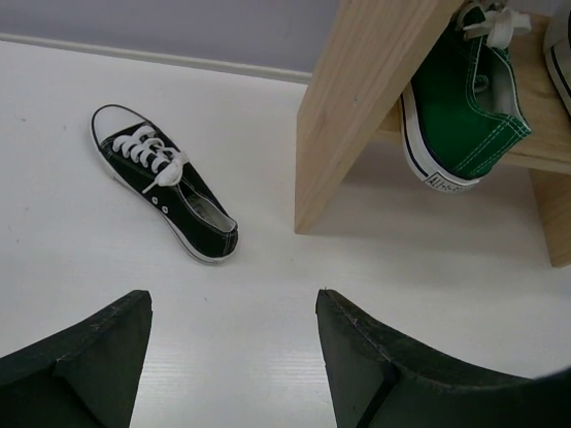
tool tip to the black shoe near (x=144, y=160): 35 centimetres
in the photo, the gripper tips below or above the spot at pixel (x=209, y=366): Above
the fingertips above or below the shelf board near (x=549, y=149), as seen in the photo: Below
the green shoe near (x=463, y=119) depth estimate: 29 centimetres
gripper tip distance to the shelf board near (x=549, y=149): 36 centimetres
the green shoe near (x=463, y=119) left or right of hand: Right
